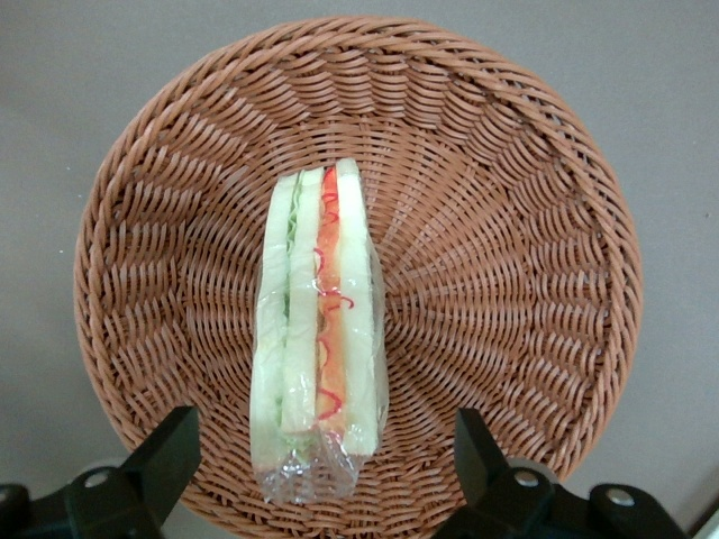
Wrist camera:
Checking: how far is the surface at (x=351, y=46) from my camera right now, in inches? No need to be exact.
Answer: 8 inches
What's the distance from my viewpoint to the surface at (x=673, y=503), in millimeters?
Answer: 303 millimeters
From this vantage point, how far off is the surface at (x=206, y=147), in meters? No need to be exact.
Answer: 0.23 meters
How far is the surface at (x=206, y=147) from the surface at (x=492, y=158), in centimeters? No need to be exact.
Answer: 16 centimeters
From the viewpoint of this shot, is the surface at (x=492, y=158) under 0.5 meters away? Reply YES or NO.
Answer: YES
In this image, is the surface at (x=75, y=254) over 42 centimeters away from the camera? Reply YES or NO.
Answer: NO
